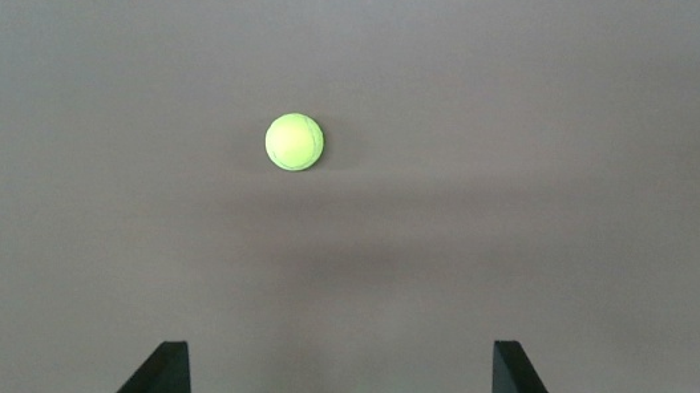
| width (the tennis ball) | 6.5 cm |
